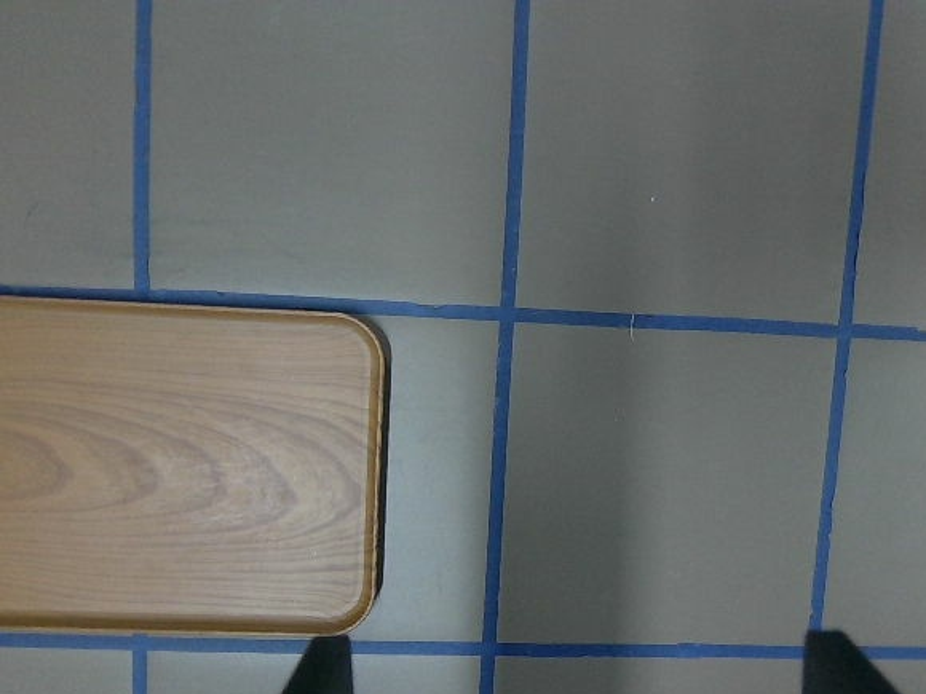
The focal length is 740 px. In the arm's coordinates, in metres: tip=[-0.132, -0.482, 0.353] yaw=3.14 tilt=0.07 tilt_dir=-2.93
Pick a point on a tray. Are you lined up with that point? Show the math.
Tray: at (176, 461)
Spot straight below the gripper: (496, 422)
Offset right in the image ≈ -0.218 m
Offset up in the image ≈ -0.022 m
Image right, in the arm's axes = (cos(yaw), sin(yaw)) = (cos(3.14), sin(3.14)) = (-1.000, 0.002)
Image up, in the arm's axes = (-sin(yaw), cos(yaw)) = (-0.002, -1.000)
Move = offset right × image right + offset up × image up = -0.218 × (-1.000, 0.002) + (-0.022) × (-0.002, -1.000) = (0.218, 0.022) m
Target = tip + move = (-0.132, -0.482) + (0.218, 0.022) = (0.086, -0.460) m
Length of the move = √(0.218² + 0.022²) = 0.219 m
Lined up (within 0.02 m)? 0.219 ≥ 0.02, so no
